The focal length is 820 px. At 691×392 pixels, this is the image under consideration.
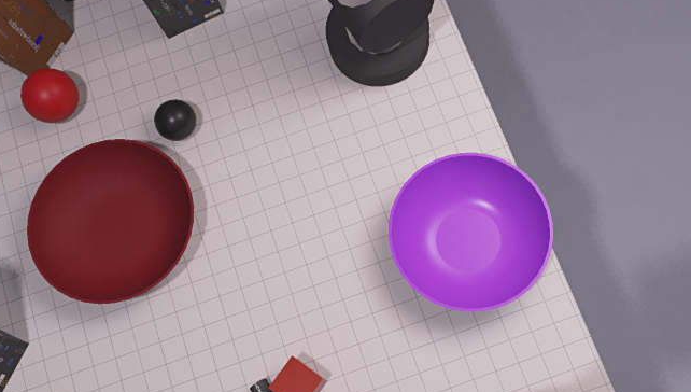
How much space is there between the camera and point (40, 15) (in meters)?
0.854

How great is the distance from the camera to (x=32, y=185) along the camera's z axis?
871 millimetres

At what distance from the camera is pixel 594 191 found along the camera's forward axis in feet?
5.209

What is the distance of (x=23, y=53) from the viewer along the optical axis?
85.7 centimetres

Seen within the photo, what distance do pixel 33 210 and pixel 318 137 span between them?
29.0cm

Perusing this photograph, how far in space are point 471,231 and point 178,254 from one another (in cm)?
28.8

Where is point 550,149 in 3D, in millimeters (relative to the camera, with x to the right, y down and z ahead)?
(407, -93, 1621)

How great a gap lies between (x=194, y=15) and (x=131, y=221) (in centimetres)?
22.9

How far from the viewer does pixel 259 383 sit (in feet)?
2.528

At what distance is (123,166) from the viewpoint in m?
0.850

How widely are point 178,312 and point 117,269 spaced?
0.076m

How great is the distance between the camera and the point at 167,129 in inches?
32.84

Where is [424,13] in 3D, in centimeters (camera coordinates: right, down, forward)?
(7.5, -17.2, 77.3)

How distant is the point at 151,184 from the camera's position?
84.9 cm

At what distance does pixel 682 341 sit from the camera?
58.72 inches

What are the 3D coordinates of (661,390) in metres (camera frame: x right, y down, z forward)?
(0.573, 0.352, 1.472)

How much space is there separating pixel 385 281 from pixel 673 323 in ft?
2.995
